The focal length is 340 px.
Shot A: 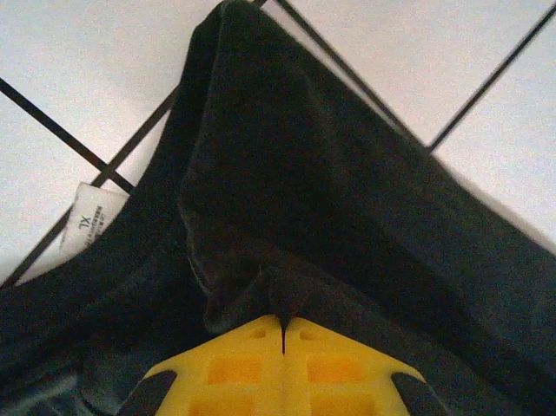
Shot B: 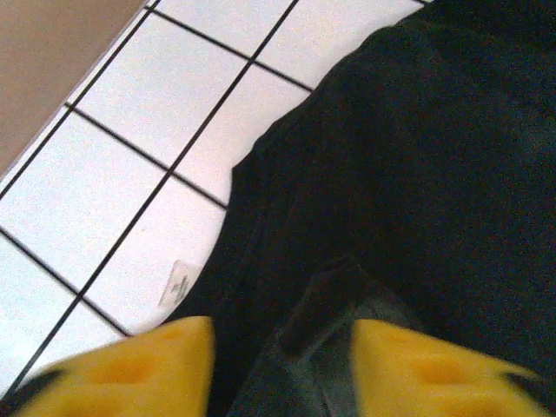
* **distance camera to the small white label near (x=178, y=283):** 217 mm.
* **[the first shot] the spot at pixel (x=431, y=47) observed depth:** 153 mm.
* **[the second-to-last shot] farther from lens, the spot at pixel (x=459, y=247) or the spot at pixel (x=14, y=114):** The spot at pixel (x=459, y=247).
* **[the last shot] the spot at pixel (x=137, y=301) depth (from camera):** 217 mm.
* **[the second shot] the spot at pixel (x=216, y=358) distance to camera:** 196 mm.
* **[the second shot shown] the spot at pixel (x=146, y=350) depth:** 72 mm.
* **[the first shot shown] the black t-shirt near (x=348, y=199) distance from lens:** 152 mm.
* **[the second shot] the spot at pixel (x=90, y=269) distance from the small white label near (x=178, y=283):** 62 mm.
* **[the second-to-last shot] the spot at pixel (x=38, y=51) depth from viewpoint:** 131 mm.
